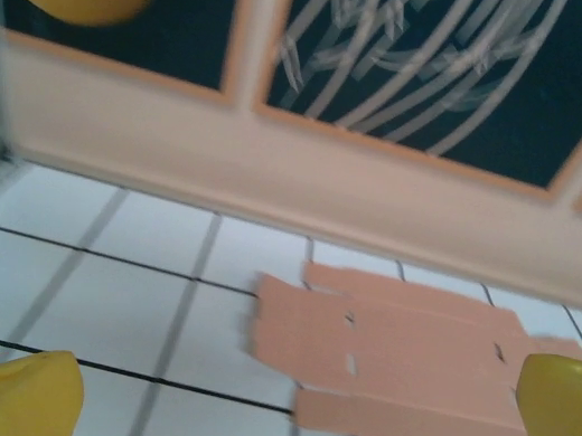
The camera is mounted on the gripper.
Question: How far from the camera would you say the surface at 112,300 is, in meters?
Answer: 0.344 metres

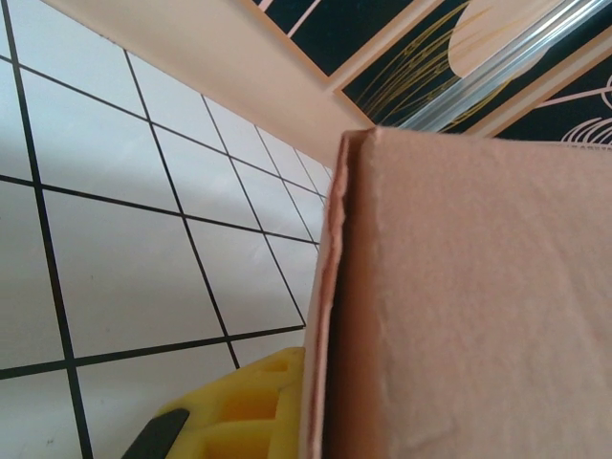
Question: How far from the camera would you say the surface at 176,331 is, in meters?
Answer: 0.219 metres

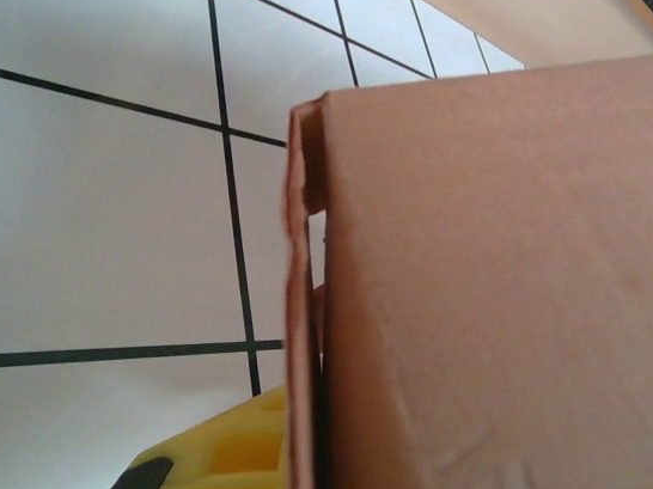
Question: How far from the camera would you say the surface at 499,63 is, in meters?
Answer: 0.484 metres

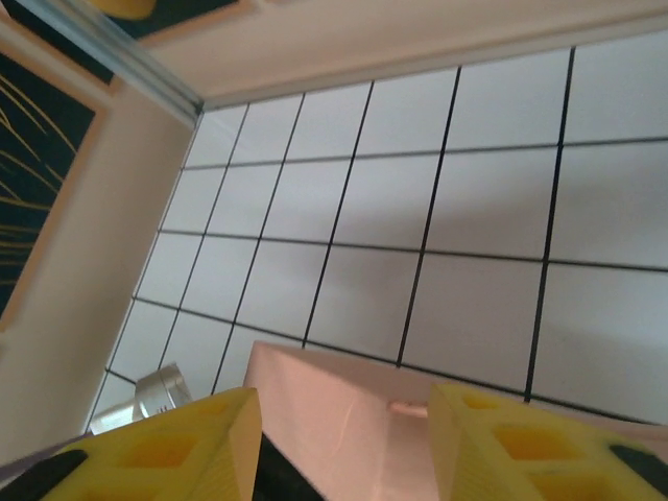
Question: How far from the camera would you say the surface at 363,127 is, in meters?
Answer: 0.453 metres

